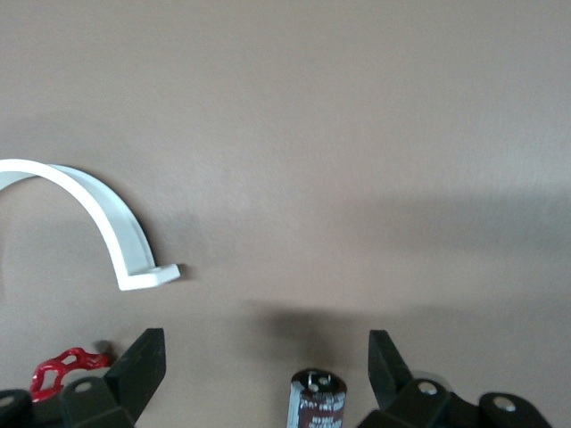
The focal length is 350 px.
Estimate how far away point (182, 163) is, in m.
0.210
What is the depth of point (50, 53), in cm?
22.3
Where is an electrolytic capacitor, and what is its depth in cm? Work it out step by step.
Location: (318, 401)
Edge pixels: (290, 397), (344, 402)
Size in the image = sqrt((344 - 290)^2 + (402 - 397)^2) = 54 px
Physical size ≈ 2.8 cm
Depth = focal length * physical size / size in the image = 350 * 2.8 / 54 = 18.1 cm
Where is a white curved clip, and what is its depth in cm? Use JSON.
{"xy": [99, 215], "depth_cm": 19.5}
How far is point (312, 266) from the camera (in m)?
0.199
